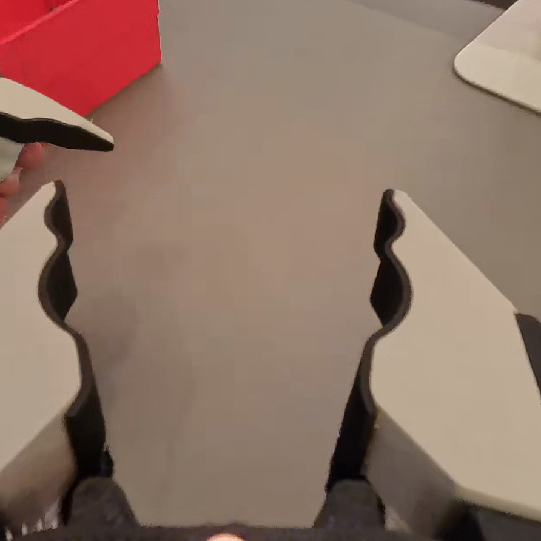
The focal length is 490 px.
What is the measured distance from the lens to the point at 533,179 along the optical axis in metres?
0.374

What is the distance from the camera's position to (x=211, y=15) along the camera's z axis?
19.47 inches

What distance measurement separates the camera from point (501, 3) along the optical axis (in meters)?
0.494

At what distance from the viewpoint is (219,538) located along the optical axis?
2.13 inches

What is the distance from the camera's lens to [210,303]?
12.54 inches

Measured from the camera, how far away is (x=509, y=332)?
0.292 ft

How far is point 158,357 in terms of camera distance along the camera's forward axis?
0.299 m

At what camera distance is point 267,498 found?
262mm

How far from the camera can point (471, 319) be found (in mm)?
91
